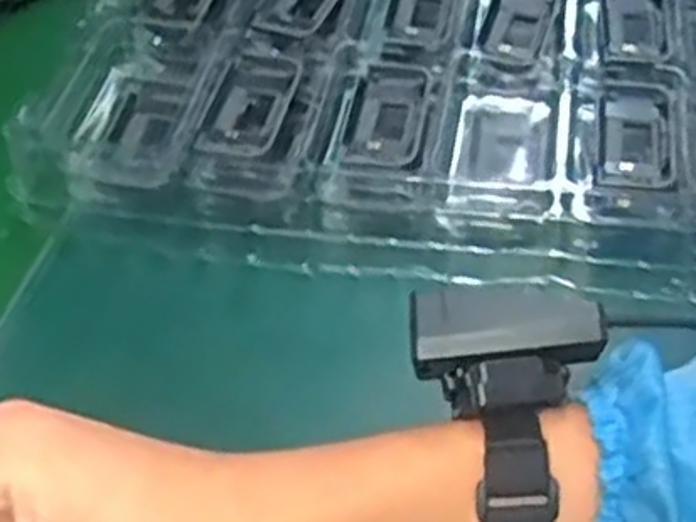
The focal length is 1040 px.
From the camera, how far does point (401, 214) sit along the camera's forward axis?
1.614 feet

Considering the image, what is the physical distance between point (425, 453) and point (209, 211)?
201 millimetres

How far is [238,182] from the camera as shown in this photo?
504 mm

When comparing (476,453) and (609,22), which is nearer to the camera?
(476,453)

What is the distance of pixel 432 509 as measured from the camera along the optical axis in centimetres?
34.7

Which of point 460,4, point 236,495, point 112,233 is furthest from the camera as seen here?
point 460,4

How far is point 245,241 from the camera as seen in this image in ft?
1.653

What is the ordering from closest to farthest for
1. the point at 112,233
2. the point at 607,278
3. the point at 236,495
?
the point at 236,495 < the point at 607,278 < the point at 112,233

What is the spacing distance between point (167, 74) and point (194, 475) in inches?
10.86

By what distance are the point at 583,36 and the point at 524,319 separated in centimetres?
19.3

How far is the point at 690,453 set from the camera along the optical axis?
1.119 ft

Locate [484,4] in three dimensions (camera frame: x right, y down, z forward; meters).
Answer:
(0.079, -0.149, 0.594)

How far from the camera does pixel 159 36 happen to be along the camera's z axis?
56.3 centimetres

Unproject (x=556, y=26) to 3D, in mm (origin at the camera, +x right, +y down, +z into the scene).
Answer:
(119, -135, 583)

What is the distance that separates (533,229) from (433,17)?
0.508 feet

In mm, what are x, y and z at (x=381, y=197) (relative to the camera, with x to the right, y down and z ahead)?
(16, -30, 496)

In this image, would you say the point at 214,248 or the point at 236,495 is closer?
the point at 236,495

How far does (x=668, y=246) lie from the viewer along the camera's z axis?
0.466 metres

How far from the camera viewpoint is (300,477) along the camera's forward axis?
351 mm

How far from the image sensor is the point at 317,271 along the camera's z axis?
1.627ft

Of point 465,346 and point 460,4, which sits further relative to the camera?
point 460,4

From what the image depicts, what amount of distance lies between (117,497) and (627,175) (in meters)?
0.267

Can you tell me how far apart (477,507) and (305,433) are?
0.453 ft
